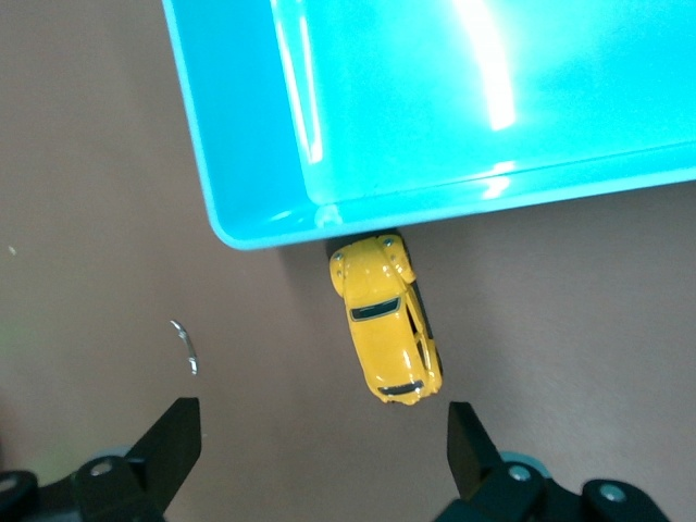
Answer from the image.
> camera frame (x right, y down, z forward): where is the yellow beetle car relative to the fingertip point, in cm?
[2.3, -5.6, 7.7]
